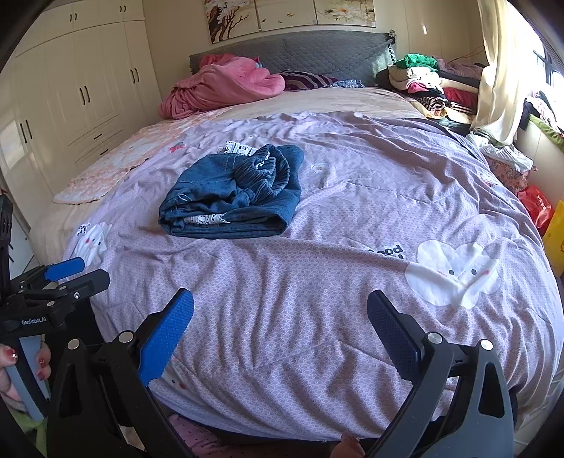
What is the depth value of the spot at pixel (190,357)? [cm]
About 17.3 centimeters from the camera.
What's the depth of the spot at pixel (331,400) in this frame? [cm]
13.3 centimeters or so.
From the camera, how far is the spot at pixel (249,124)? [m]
Roughly 0.668 meters.
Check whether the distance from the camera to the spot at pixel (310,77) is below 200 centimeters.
yes
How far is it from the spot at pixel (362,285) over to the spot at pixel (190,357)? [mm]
That's roughly 182 millimeters.
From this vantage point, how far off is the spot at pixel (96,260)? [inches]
Around 11.1 inches.
